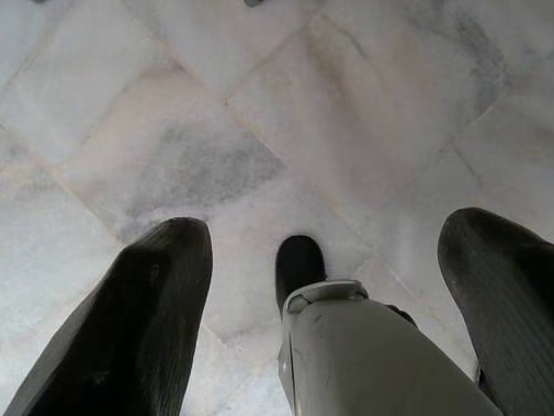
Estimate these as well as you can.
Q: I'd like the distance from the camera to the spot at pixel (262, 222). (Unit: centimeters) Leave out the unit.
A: 65.8
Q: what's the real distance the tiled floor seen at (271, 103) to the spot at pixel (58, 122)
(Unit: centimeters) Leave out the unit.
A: 32.0
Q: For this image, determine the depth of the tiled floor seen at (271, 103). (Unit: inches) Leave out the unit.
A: 26.1
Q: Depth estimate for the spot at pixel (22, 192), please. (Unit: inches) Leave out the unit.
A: 26.7
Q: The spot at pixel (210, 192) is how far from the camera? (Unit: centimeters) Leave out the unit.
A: 66.3
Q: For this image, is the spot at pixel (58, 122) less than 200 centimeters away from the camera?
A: Yes.
